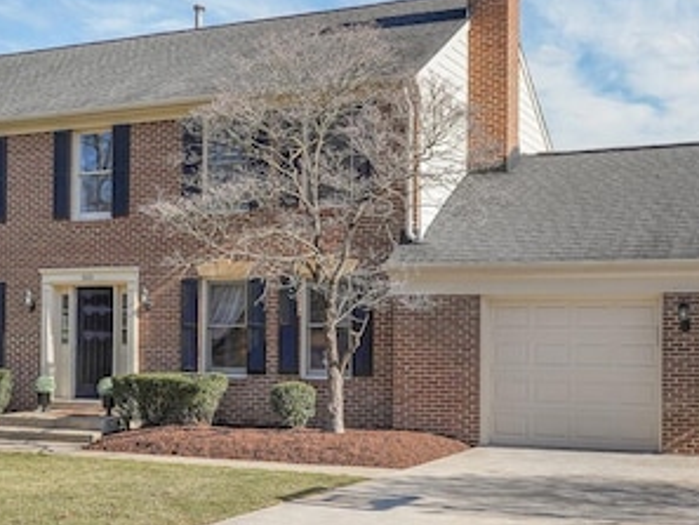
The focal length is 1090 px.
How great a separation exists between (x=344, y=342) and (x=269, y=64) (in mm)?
4292

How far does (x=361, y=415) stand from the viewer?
54.3 ft

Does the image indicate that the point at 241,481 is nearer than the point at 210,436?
Yes

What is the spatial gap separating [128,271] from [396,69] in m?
5.76

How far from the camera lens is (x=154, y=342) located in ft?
59.5

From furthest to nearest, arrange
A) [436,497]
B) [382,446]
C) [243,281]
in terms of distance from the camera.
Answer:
[243,281]
[382,446]
[436,497]

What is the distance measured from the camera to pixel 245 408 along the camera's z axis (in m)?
17.2

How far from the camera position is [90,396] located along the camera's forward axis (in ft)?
62.0

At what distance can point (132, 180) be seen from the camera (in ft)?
60.6

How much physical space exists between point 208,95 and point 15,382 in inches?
247

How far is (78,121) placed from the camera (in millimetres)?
18953

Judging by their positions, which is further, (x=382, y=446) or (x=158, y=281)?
(x=158, y=281)

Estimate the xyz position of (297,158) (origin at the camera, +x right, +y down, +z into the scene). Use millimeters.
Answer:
(-764, -1504, 16014)

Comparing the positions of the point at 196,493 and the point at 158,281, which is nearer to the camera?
the point at 196,493

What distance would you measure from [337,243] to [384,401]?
8.17 ft

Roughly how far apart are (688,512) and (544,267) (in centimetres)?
568

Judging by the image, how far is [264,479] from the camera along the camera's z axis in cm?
1219

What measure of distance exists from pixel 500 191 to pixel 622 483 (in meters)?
6.94

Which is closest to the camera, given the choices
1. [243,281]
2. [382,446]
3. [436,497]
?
[436,497]

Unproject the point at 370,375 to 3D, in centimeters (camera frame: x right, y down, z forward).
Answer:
(32, 172, 1652)

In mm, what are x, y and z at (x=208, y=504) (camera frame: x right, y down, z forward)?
(-1357, 2328, 10293)

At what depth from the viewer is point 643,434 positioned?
49.9 feet

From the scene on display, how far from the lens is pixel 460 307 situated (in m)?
16.0
